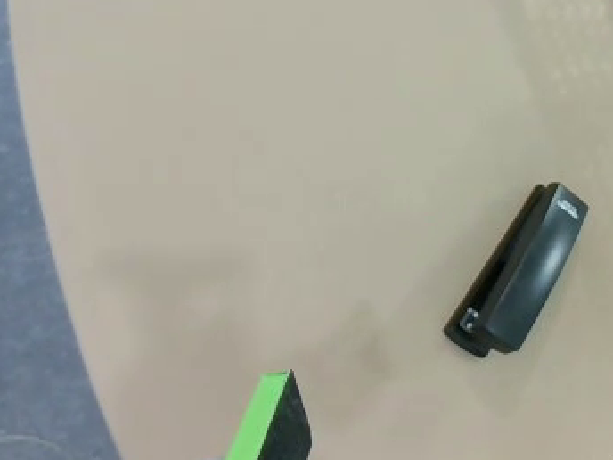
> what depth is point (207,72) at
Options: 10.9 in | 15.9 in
15.9 in
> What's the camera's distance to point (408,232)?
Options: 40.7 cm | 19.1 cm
40.7 cm
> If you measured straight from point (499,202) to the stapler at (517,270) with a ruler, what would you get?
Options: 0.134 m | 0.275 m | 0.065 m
0.065 m
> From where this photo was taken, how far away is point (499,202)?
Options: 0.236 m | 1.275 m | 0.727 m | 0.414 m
0.414 m
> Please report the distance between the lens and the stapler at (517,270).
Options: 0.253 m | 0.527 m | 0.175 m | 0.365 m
0.365 m
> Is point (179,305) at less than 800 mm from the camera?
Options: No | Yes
Yes
